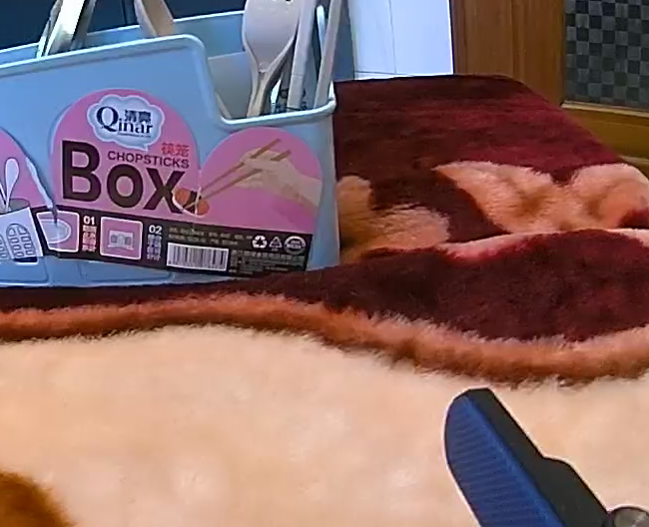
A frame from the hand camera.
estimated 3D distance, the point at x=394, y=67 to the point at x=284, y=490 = 60.9 in
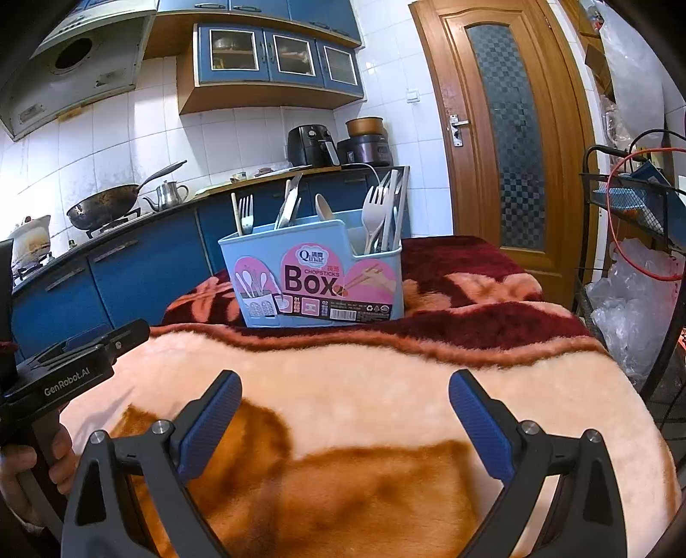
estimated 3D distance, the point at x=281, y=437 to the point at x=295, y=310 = 5.6 in
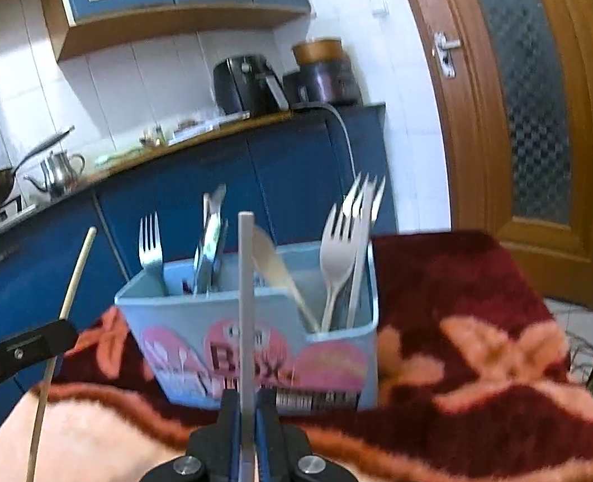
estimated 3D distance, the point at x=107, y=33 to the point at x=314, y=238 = 42.0 in
